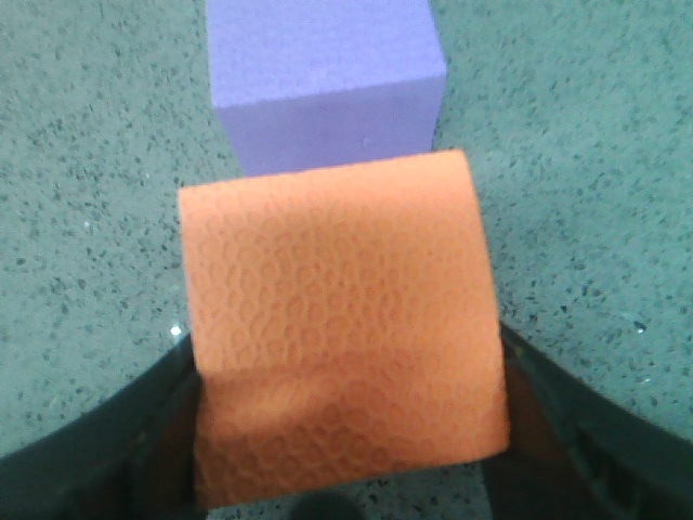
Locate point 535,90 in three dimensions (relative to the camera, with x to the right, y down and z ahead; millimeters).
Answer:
(71, -55, 202)

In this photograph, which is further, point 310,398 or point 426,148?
point 426,148

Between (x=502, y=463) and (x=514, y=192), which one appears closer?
(x=502, y=463)

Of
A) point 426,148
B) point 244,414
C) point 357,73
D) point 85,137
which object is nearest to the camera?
point 244,414

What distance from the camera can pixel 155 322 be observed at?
174mm

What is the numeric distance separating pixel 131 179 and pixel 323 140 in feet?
0.271

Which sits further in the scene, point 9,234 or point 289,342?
point 9,234

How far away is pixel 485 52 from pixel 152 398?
0.594ft

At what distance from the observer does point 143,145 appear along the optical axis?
0.200 m

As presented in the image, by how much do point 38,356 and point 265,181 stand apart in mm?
122

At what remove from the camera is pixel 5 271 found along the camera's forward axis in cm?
18.3

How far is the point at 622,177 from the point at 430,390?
0.436 ft

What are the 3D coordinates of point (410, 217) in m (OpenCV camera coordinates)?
(0.012, -0.003, 0.099)

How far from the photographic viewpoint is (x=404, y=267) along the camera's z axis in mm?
97

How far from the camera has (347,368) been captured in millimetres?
92

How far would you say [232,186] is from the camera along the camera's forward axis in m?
0.098

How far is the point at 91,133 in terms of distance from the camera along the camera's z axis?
0.203 meters

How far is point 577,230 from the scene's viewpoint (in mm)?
180

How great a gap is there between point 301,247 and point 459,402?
0.039m

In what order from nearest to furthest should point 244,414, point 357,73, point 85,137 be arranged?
point 244,414, point 357,73, point 85,137

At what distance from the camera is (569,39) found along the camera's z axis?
0.210 metres

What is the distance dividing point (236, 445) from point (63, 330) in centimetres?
11.3

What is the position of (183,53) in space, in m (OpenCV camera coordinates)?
(-0.066, -0.074, 0.216)
